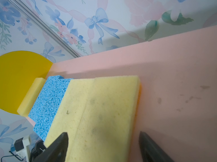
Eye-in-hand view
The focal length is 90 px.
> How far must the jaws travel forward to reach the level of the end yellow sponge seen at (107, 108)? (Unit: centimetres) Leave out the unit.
3
